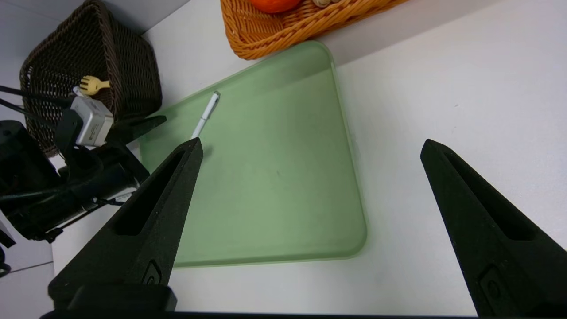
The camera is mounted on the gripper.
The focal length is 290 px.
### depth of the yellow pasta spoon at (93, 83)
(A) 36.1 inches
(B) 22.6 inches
(B)

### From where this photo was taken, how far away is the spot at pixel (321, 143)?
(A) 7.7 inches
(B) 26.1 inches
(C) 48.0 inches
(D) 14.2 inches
(D)

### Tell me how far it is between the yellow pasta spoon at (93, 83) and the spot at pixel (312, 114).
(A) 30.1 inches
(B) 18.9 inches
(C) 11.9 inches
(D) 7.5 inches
(B)

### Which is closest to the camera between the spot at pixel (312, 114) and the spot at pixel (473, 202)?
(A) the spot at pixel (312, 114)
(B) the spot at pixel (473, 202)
(B)

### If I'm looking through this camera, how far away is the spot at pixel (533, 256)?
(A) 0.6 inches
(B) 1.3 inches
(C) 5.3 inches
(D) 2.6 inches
(D)

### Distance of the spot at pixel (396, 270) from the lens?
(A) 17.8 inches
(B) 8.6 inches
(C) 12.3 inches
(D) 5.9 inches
(C)

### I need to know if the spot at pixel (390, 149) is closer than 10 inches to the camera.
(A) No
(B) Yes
(A)

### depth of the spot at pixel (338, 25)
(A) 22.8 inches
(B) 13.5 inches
(B)

